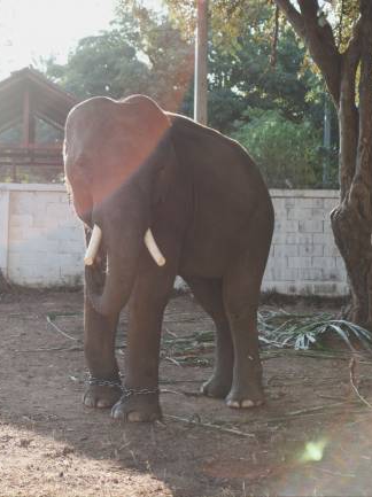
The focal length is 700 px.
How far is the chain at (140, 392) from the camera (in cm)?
432.8
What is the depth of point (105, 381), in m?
4.754
